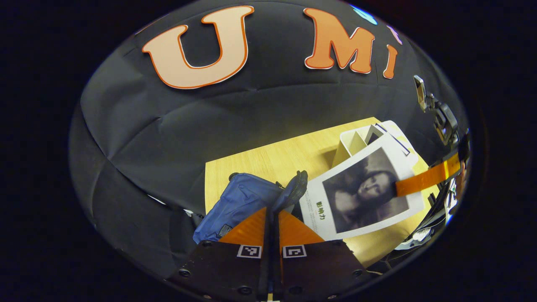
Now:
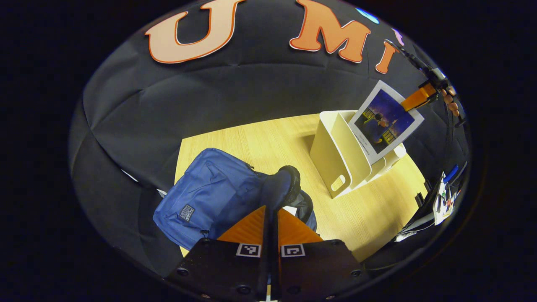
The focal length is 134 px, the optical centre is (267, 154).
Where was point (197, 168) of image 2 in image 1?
[232, 192]
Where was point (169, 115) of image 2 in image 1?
[191, 140]
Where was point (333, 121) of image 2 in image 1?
[351, 139]
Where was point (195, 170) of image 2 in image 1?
[230, 194]
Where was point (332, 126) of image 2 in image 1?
[350, 144]
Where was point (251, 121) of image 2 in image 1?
[273, 141]
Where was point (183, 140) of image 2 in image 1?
[206, 163]
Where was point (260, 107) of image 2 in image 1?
[280, 128]
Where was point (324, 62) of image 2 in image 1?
[337, 78]
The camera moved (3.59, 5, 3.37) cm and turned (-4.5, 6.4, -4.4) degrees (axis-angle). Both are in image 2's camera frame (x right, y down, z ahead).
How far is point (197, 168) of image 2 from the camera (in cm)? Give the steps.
Match in image 1: (232, 192)
Lens distortion: too large to triangulate
Estimated depth ≈ 34.3 cm
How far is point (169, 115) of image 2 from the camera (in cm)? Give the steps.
Match in image 1: (191, 140)
Lens distortion: too large to triangulate
Estimated depth ≈ 40.3 cm
